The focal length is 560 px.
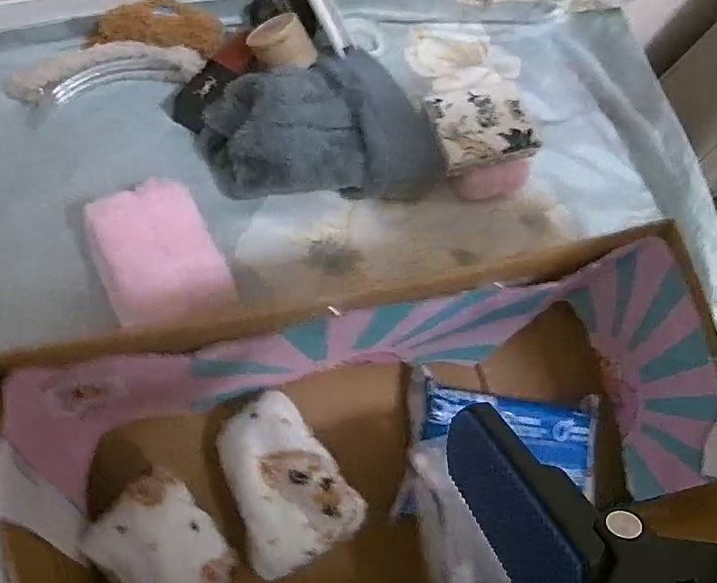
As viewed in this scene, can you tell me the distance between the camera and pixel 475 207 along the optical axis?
0.34m

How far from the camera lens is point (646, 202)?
1.347 ft

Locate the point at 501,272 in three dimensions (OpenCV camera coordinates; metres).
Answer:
(0.056, -0.007, 0.213)

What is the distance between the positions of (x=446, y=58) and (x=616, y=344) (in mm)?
224

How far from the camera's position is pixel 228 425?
0.23m

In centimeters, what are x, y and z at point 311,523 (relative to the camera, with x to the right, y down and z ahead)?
(-1.6, 9.6, 21.7)

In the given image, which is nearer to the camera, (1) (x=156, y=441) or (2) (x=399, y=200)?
(1) (x=156, y=441)

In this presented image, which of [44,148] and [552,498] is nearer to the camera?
[552,498]

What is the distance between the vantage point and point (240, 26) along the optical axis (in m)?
0.31

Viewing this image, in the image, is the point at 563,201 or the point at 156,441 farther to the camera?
the point at 563,201

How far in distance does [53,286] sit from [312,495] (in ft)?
0.52

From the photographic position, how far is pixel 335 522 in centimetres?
22.1

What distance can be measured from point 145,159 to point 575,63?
0.37 m

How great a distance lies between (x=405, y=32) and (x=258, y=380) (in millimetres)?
272

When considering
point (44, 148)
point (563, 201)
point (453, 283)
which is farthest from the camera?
point (563, 201)

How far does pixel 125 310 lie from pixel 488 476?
176 millimetres

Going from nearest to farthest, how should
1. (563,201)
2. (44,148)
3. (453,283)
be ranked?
(453,283) < (44,148) < (563,201)

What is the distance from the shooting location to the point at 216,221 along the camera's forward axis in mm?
282

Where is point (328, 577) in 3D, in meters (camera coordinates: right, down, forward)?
(-0.008, 0.134, 0.239)

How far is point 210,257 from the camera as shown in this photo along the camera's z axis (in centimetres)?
24.0

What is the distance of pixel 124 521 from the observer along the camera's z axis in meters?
0.18

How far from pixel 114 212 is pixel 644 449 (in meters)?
0.32

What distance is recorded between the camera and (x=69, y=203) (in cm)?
25.5
